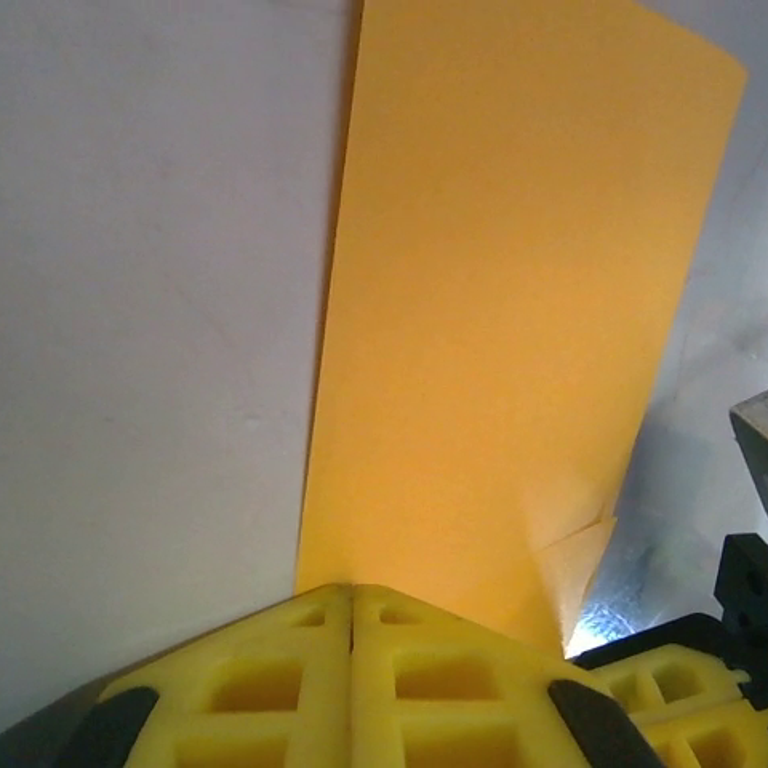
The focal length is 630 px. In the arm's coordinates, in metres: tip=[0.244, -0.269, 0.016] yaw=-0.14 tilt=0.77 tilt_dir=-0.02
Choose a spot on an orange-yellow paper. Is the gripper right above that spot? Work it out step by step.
Orange-yellow paper: pixel (538, 140)
Going straight down, the gripper lands at: (343, 610)
Offset right in the image ~ 0.038 m
Offset up in the image ~ 0.066 m
Image right, in the arm's axes = (cos(yaw), sin(yaw)) = (cos(-0.14), sin(-0.14)) = (0.990, -0.140)
Image up, in the arm's axes = (-sin(yaw), cos(yaw)) = (0.140, 0.990)
Move = offset right * image right + offset up * image up = 0.038 * (0.990, -0.140) + 0.066 * (0.140, 0.990) = (0.047, 0.060) m
Goal = tip + move = (0.244, -0.269) + (0.047, 0.060) = (0.291, -0.209) m
Distance to move = sqrt(0.047**2 + 0.060**2) = 0.076 m
Lined up (within 0.02 m)? 0.076 >= 0.02, so no
